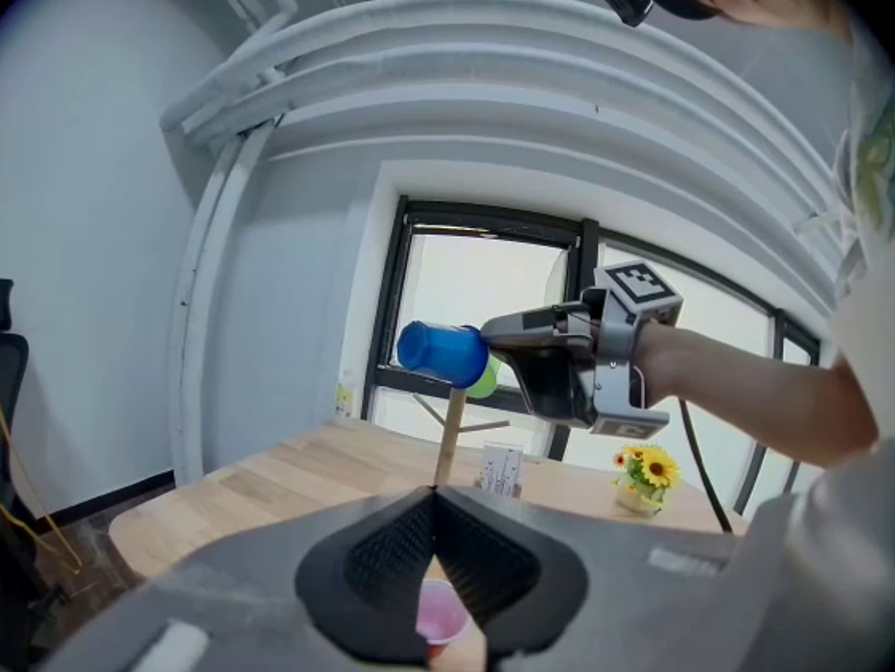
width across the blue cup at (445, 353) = 5.2 centimeters.
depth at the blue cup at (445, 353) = 22.9 centimeters.
